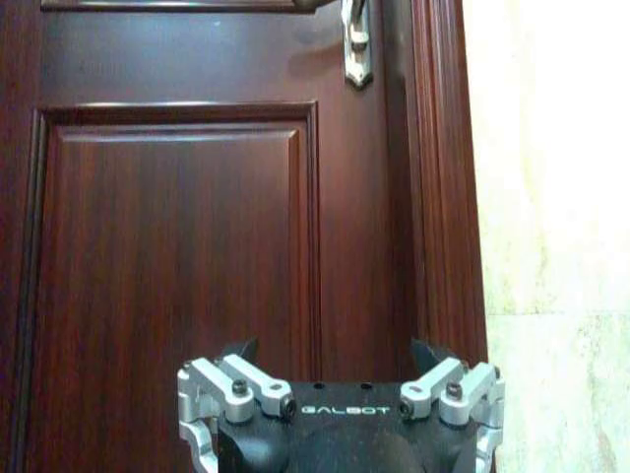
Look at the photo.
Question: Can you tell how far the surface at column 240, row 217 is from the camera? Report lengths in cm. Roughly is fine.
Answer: Roughly 49 cm.

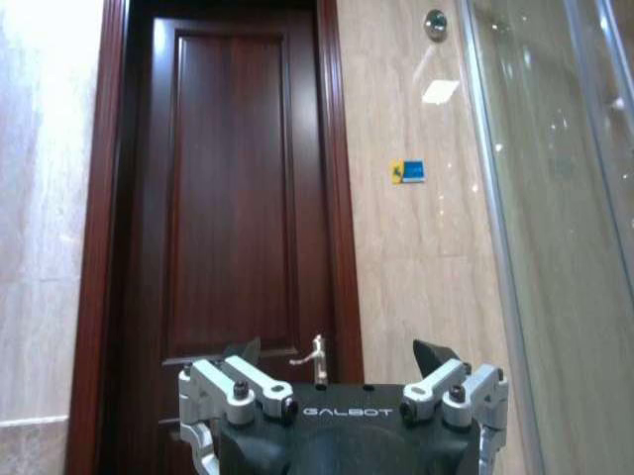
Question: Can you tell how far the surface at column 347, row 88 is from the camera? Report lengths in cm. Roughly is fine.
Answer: Roughly 115 cm.

